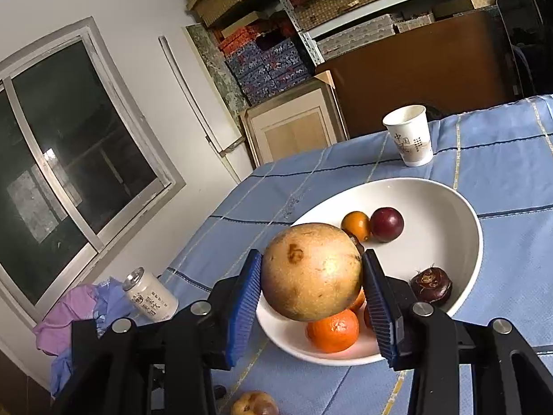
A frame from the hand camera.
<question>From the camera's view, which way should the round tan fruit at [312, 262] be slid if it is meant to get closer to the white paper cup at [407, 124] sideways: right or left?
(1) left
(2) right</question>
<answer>2</answer>
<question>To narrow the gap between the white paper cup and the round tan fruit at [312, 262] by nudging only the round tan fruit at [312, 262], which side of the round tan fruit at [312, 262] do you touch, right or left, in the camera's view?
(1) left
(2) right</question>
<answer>1</answer>
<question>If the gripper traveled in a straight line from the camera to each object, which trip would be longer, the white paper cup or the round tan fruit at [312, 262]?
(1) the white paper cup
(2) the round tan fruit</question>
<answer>1</answer>
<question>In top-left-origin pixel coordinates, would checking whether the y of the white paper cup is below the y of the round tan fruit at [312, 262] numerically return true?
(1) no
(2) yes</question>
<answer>2</answer>
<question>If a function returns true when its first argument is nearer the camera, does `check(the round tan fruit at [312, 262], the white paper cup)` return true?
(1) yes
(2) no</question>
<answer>1</answer>
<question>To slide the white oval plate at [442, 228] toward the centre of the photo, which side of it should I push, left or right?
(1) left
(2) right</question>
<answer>2</answer>
